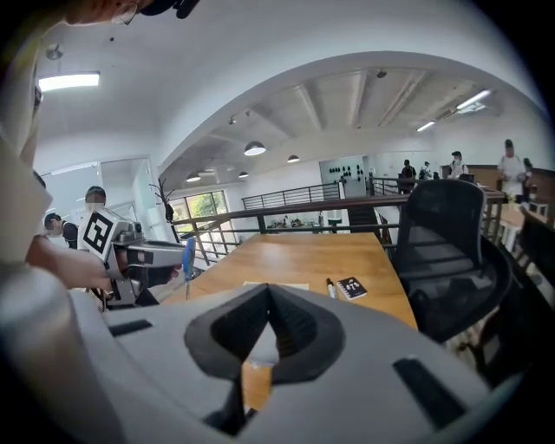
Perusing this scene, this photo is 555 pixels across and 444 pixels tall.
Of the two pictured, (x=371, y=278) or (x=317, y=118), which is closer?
(x=371, y=278)

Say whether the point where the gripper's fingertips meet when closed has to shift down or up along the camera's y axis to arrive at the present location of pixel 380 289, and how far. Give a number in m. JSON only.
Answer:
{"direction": "down", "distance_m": 0.202}

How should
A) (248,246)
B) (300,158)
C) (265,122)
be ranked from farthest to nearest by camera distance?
(300,158), (265,122), (248,246)

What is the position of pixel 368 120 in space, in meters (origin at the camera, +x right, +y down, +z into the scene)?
(3.696, -3.850, 3.542)

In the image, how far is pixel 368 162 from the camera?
16.650 ft

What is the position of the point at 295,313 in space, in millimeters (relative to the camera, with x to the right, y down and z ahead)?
(15, 58, 72)

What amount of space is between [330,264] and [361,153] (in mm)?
6180

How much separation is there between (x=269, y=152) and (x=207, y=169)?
3.007 meters

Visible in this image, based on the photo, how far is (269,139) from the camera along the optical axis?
15.734 ft

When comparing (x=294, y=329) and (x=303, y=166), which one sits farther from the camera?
(x=303, y=166)

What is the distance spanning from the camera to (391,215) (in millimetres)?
3101

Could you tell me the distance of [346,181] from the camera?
5.781m

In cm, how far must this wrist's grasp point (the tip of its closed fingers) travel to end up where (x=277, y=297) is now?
2.0

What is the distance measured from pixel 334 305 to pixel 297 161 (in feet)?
21.748

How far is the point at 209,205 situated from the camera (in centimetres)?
633.0

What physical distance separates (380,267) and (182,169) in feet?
18.459

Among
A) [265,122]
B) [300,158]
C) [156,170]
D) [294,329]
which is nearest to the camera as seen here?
[294,329]

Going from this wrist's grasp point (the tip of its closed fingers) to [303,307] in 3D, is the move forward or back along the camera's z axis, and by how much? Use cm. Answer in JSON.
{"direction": "back", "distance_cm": 3.8}

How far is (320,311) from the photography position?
0.062 metres

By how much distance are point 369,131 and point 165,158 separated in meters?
6.847

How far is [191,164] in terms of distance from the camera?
430.4cm

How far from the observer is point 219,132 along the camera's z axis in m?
3.541

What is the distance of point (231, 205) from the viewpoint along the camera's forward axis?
6.982m

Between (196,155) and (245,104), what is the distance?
4.299 m

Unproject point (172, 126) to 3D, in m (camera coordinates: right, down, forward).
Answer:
(-1.644, -1.573, 1.558)

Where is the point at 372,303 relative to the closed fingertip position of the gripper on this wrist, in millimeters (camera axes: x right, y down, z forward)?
(347, 226, 226)

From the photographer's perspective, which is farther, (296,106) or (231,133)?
(231,133)
